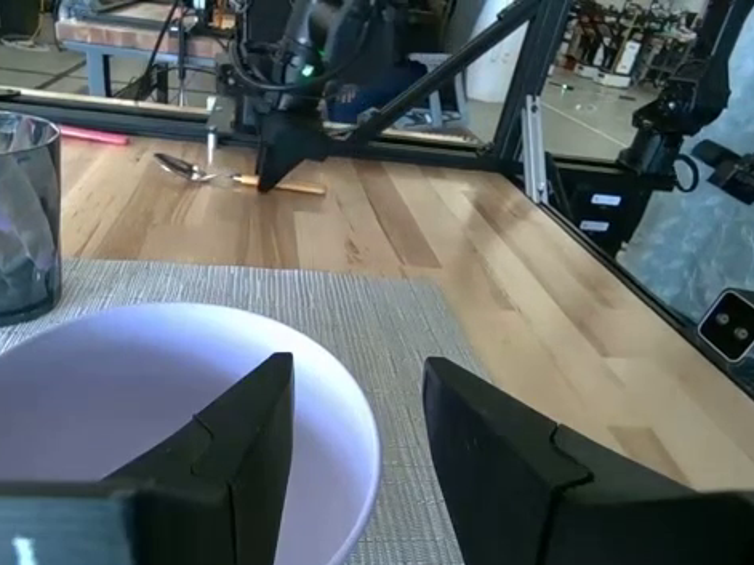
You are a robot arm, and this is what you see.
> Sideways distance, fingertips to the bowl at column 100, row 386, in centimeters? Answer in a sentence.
The side-to-side move that centers the gripper on the bowl at column 100, row 386 is 11.0 centimeters left.
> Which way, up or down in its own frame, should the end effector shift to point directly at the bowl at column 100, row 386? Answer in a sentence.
To aim directly at the bowl at column 100, row 386, the end effector must shift, in its own frame, down.
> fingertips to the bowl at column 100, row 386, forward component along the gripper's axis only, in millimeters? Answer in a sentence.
Along the gripper's pointing direction, the bowl at column 100, row 386 lies ahead of the fingertips by 106 millimeters.
